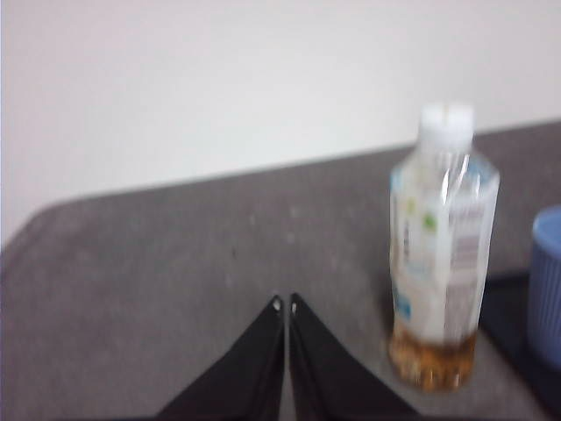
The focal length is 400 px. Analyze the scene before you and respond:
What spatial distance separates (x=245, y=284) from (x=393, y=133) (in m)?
0.45

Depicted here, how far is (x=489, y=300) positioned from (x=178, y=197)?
0.49 meters

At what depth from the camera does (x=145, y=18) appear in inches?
24.00

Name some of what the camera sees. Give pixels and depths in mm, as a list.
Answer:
- amber bottle (440, 250): 220 mm

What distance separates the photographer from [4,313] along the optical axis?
45.4 cm

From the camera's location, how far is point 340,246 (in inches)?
19.27

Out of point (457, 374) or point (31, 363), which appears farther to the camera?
point (31, 363)

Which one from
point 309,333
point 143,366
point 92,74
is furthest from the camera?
point 92,74

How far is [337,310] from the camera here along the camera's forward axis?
0.40m

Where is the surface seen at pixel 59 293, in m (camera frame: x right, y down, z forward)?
(-0.271, 0.098, 0.476)

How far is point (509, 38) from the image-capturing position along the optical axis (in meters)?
0.70

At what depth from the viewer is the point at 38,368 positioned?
37.5 cm

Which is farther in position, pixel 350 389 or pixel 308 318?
pixel 308 318

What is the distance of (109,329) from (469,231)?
361 mm

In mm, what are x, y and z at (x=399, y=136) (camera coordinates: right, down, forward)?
(211, -141, 752)

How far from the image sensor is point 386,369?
0.33 meters

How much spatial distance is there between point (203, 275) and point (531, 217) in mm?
408

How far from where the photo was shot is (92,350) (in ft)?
1.27
